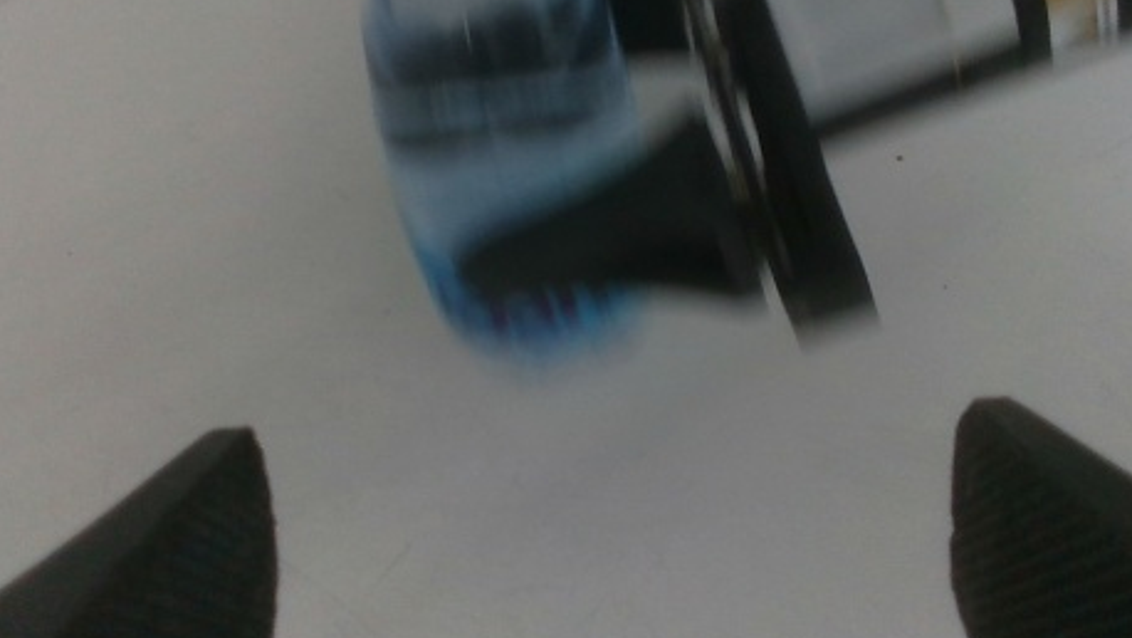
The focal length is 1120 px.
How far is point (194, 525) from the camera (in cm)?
9.6
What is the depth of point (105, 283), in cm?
44.4
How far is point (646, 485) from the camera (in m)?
0.377
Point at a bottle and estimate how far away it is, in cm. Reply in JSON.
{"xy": [498, 68], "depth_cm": 25.9}
